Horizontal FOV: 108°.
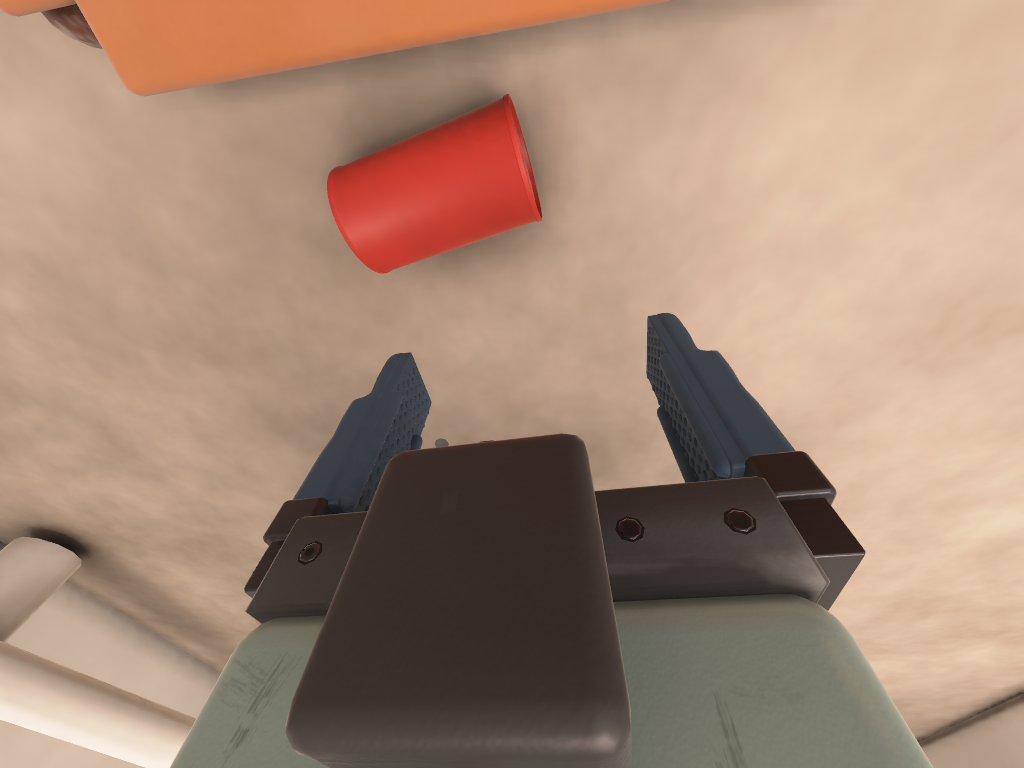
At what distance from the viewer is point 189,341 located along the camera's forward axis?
1.236 feet

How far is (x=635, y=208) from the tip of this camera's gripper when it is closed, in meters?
0.193

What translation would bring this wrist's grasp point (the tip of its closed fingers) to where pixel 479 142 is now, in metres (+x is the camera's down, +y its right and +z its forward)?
(-0.124, -0.025, 0.049)

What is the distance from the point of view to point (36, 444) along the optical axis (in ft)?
1.604

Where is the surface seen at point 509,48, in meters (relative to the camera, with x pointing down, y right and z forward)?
(-0.206, -0.002, 0.231)

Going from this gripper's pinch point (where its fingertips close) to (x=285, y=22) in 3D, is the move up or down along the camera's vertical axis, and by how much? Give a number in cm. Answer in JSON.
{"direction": "up", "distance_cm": 15.2}

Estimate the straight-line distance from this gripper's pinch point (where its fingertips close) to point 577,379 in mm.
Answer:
227

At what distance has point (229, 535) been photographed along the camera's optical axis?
0.598m

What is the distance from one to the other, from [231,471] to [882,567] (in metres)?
0.925

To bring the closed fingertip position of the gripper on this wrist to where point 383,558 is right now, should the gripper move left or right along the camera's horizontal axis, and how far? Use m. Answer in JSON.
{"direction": "left", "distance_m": 0.023}

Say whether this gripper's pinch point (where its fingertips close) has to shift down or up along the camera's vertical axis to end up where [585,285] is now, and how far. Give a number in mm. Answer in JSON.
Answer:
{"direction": "up", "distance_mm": 75}

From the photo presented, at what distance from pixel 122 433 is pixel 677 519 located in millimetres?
652

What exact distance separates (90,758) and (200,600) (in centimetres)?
38.5

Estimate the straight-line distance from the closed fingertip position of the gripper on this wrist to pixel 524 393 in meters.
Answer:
0.235

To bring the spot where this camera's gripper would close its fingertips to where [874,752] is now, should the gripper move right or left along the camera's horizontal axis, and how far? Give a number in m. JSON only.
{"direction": "right", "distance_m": 0.030}

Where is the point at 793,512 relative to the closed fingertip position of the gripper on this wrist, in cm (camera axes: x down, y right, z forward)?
(3.4, 4.7, -8.6)

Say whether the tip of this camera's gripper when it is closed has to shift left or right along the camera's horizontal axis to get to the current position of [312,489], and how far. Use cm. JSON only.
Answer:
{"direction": "left", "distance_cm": 6.1}

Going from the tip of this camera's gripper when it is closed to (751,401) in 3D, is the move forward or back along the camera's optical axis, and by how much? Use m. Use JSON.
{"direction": "back", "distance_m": 0.062}

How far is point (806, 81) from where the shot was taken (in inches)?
9.14

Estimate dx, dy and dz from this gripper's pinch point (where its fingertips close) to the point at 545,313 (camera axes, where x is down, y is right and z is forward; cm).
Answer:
(-5.4, 2.3, 17.8)
